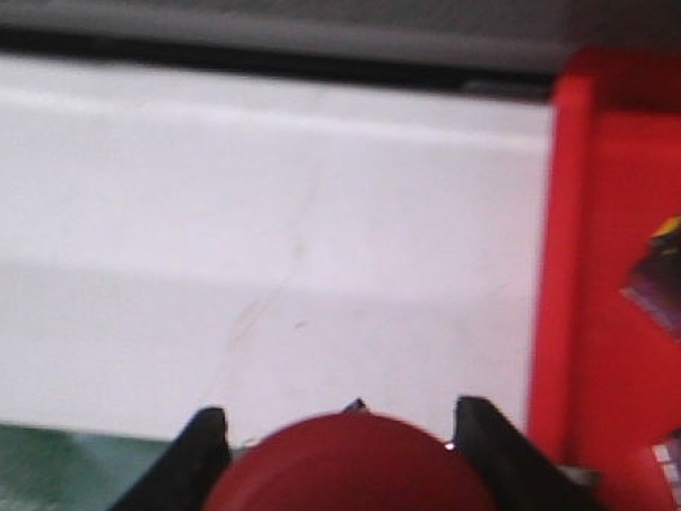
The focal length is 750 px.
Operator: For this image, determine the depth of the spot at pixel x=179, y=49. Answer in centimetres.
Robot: 37.0 cm
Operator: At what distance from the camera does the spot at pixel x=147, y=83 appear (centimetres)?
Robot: 37.0 cm
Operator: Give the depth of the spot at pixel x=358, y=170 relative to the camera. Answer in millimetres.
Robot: 349 mm
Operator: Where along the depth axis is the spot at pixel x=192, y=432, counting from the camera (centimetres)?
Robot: 10.2 cm
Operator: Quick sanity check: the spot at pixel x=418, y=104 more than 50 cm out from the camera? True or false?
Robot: false
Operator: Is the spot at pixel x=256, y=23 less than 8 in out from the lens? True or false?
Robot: false
